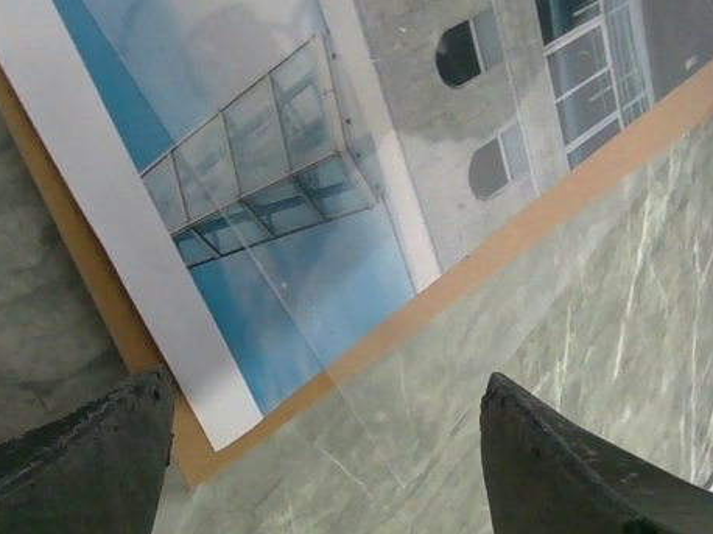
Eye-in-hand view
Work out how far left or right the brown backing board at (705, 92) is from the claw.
6.5 inches right

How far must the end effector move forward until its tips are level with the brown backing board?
7.4 inches

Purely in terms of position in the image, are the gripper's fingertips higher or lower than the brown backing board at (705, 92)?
lower

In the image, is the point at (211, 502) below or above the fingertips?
below

